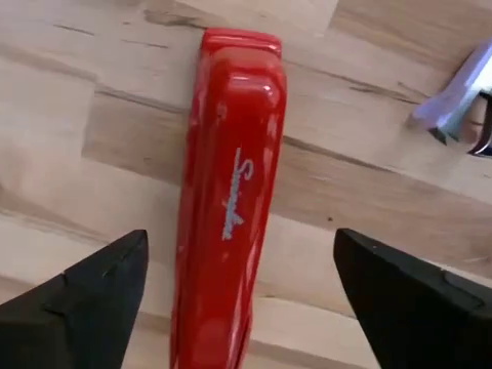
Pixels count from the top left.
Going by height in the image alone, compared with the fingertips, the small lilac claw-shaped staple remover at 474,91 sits higher.
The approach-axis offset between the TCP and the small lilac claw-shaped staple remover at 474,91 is 66 mm.
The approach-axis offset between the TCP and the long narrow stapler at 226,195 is 16 mm.
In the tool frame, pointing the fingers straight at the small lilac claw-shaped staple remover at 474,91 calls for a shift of 112 mm to the right and 43 mm up.
